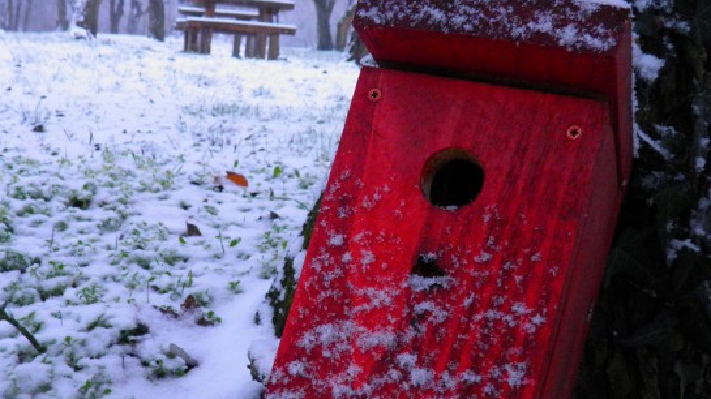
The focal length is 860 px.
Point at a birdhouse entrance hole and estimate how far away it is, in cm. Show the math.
Location: (453, 179)
Opposite edges: (424, 193), (480, 164)
Size in pixels = √((480 - 424)² + (193 - 164)²) = 63 px
Real size ≈ 3.5 cm
Depth = focal length × real size / size in pixels = 860 × 3.5 / 63 = 47.8 cm
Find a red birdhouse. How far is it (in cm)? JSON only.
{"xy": [458, 252], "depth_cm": 39.8}
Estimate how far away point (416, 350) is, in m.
0.402
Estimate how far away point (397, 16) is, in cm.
36.3
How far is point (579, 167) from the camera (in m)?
0.383
